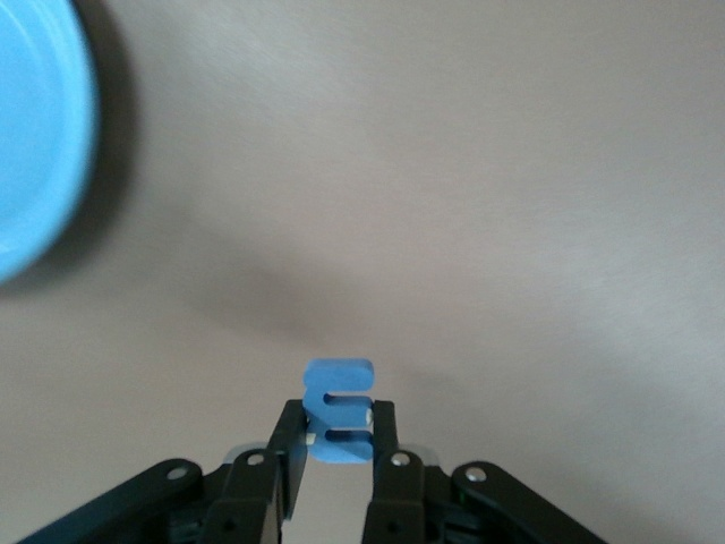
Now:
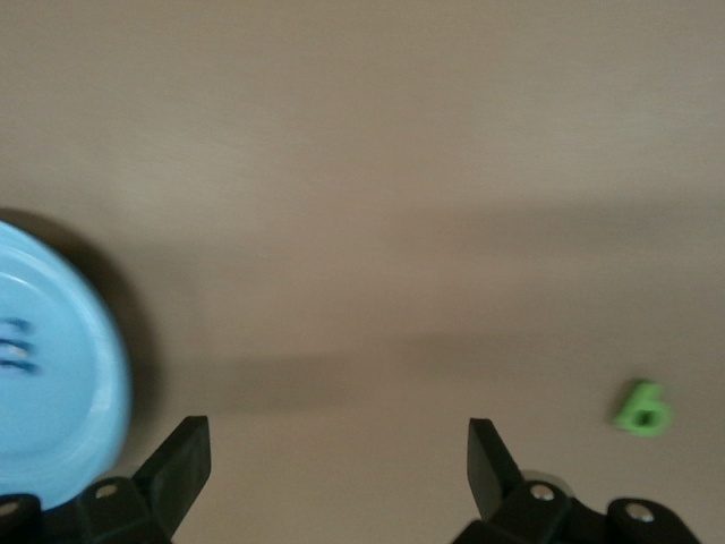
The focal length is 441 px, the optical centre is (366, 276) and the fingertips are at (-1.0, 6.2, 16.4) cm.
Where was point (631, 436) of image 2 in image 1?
out of view
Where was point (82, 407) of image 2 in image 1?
[26, 193]
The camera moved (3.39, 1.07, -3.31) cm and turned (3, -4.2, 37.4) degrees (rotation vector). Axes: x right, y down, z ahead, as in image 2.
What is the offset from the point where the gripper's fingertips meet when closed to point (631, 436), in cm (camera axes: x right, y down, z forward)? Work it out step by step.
In image 1: out of view, so can't triangulate
Depth: about 27.4 cm
Right of the camera: about 16.7 cm
Down from the camera: about 10.1 cm
Offset = (right, down, depth) - fingertips = (16.7, 10.1, 27.4) - (-1.0, 6.2, 16.4) = (17.7, 3.9, 11.0) cm
If I closed now, would that point be between the fingertips? no
